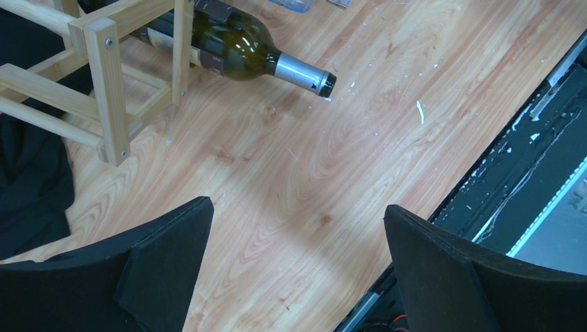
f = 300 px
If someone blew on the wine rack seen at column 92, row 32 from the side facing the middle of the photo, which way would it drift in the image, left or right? Left
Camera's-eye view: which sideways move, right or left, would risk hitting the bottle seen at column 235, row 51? Left
